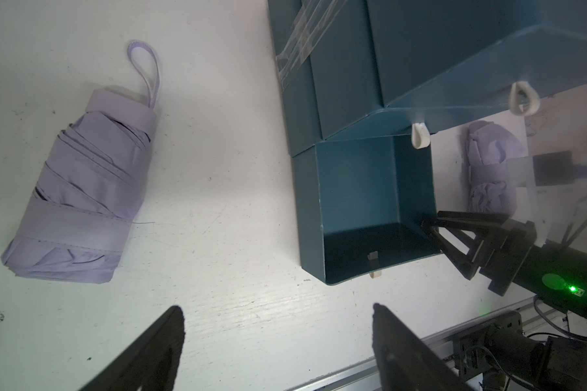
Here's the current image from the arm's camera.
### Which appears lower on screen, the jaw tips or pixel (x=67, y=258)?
the jaw tips

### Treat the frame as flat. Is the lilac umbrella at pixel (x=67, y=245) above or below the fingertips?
above

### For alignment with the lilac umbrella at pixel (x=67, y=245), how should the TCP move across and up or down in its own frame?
6.8 inches left and 1.0 inches down

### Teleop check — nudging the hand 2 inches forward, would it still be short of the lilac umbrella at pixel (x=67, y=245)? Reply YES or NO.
YES

